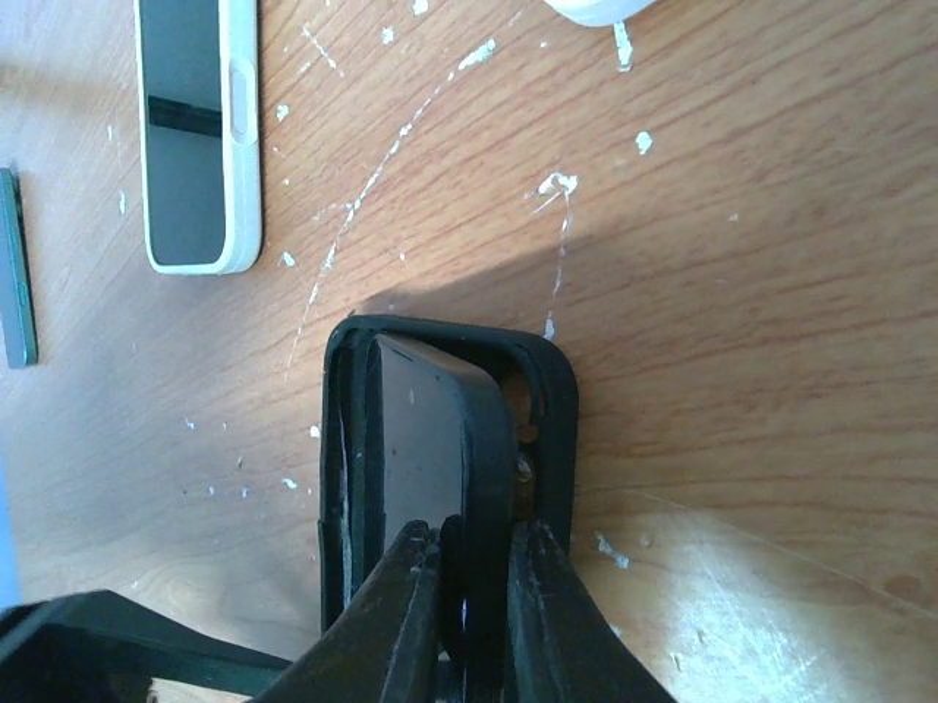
How far must the end effector travel sideways and vertically to aim directly at the phone @ (197,44) in mm? Roughly is fine.
Answer: 94 mm left, then 75 mm up.
